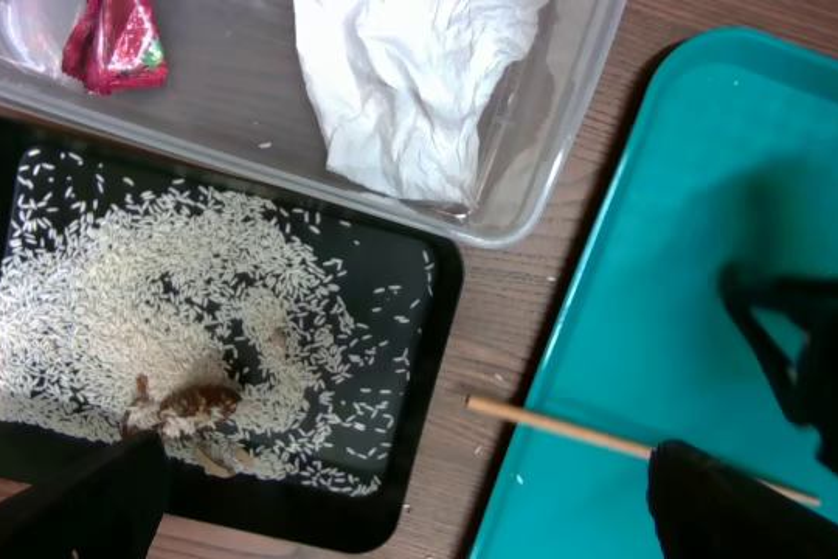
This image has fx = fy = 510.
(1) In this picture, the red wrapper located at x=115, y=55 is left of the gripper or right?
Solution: Left
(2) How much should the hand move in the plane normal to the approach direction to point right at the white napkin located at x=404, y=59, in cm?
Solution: Left: 0.3 cm / up: 6.1 cm
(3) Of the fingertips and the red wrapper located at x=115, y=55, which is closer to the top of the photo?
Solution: The red wrapper located at x=115, y=55
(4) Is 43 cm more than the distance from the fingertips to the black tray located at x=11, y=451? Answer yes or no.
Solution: Yes
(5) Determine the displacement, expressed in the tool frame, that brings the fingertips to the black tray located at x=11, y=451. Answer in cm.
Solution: Left: 24.3 cm / down: 15.5 cm / forward: 15.6 cm
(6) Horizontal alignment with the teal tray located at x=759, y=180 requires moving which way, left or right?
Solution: Right
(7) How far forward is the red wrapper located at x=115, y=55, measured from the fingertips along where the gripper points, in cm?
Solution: 21.5 cm
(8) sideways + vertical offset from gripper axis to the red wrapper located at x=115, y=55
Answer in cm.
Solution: Left: 15.4 cm / up: 6.3 cm
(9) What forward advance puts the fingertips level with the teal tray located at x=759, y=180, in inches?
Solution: 8.8 in
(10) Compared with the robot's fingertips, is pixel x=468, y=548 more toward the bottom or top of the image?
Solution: Bottom
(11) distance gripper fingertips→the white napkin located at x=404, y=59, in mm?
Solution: 217 mm
